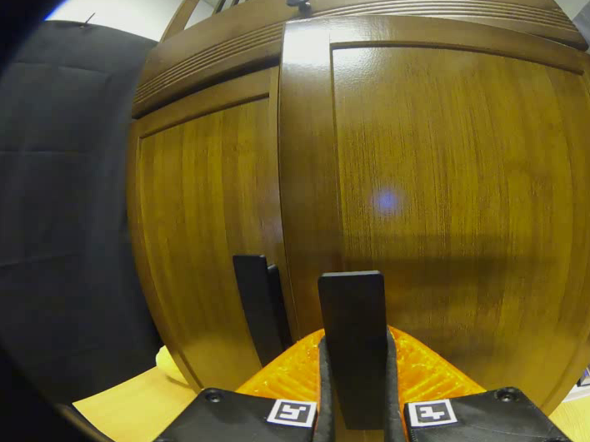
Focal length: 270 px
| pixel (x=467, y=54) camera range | 0.136 m. |
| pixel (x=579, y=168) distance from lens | 0.113 m. |
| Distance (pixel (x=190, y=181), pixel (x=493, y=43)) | 0.316 m. |
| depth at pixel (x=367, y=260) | 0.181 m. |
